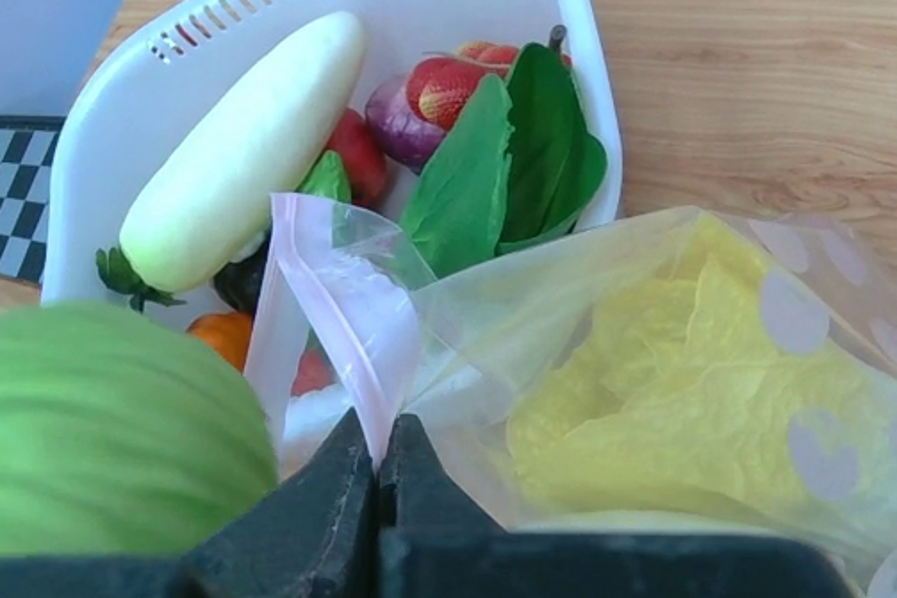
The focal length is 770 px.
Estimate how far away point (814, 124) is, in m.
0.411
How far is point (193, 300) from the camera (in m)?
0.510
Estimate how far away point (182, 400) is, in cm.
13.7
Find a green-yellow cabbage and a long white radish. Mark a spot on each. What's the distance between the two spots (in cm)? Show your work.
Green-yellow cabbage: pixel (57, 436), depth: about 12.4 cm
Long white radish: pixel (198, 213), depth: about 45.0 cm
Difference across the image: about 11.0 cm
Depth difference = 45.0 - 12.4 = 32.6 cm
Straight-line distance = sqrt(difference across the image^2 + depth difference^2) = sqrt(11.0^2 + 32.6^2) = 34.4 cm
